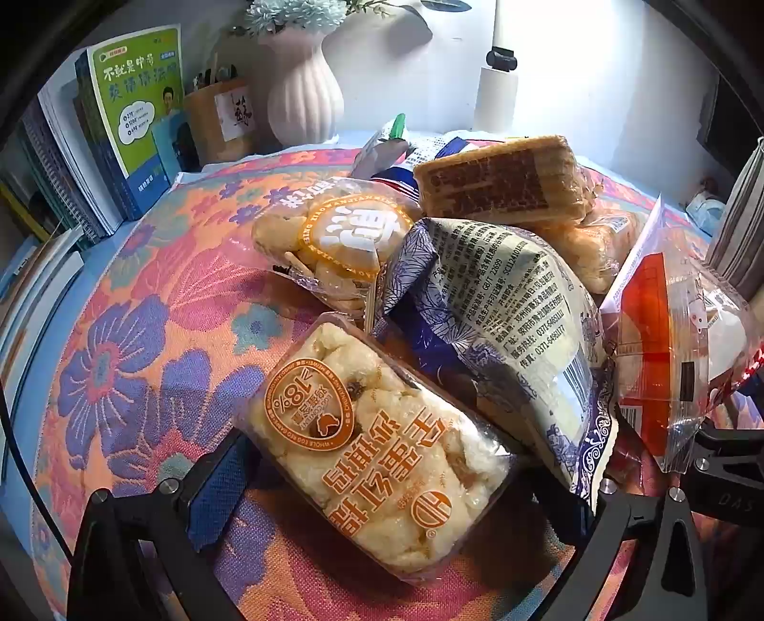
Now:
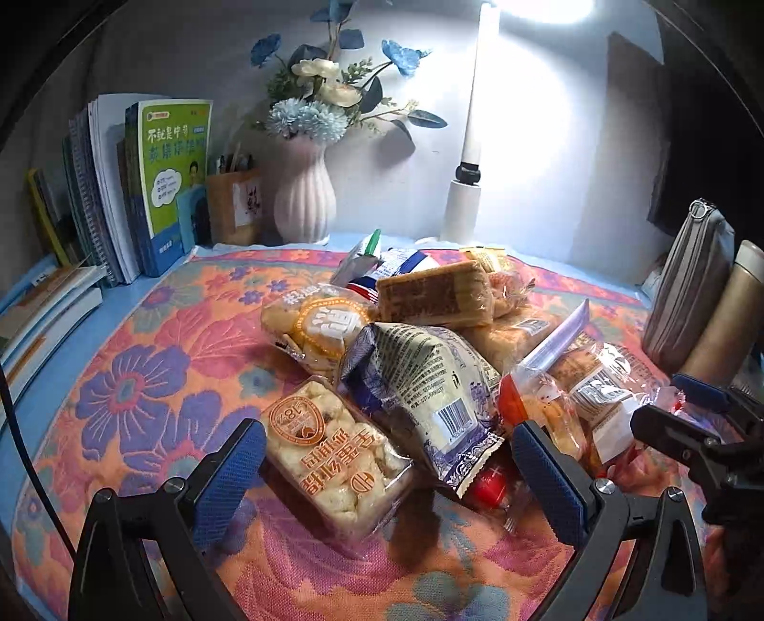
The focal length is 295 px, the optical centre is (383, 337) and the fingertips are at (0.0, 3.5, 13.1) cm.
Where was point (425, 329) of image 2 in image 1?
[509, 230]
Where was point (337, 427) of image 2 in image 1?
[375, 407]
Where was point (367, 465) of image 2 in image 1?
[436, 476]
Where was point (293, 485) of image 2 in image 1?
[320, 513]
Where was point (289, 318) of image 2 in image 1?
[292, 229]
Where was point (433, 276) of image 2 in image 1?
[502, 155]
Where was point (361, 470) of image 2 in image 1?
[427, 488]
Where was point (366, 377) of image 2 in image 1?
[424, 307]
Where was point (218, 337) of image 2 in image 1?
[203, 273]
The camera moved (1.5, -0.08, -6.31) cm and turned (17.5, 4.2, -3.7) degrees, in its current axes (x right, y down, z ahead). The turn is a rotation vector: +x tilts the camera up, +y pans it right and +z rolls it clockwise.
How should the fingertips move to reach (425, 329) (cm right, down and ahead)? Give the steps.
Match in image 1: (509, 230)
Lens distortion: too large to triangulate
Estimated depth ≈ 16.3 cm
Right of the camera = (x − centre x) × depth ÷ focal length = (425 − 383) × 16.3 ÷ 295 = 2.3 cm
Down from the camera = (y − centre y) × depth ÷ focal length = (329 − 337) × 16.3 ÷ 295 = -0.4 cm
Offset = (right, down, depth) − fingertips = (2.3, -0.4, 16.3) − (0.0, 3.5, 13.1) = (2.3, -3.9, 3.2) cm
If I closed now, would that point be between the fingertips? no
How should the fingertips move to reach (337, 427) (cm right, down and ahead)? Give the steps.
Match in image 1: (375, 407)
Lens distortion: small
Without the rotation = (375, 407) rotated by (-17.5, -4.2, 3.7) degrees = (342, 512)
Parallax in y = 512 − 427 = 85 px
Pixels from centre = 512 − 337 = 175 px
Depth = (focal length × move down − pixels from centre × move ahead) ÷ parallax = (295 × (-0.08) − 175 × (-6.31)) ÷ 85 = (-23.6 − (-1104.25)) ÷ 85 = 1080.65 ÷ 85 = 12.7 cm
Right of the camera ≈ -2.1 cm
Down from the camera ≈ 4.0 cm
Offset = (right, down, depth) − fingertips = (-2.1, 4.0, 12.7) − (0.0, 3.5, 13.1) = (-2.1, 0.5, -0.4) cm
If I closed now, would that point be between the fingertips? maybe
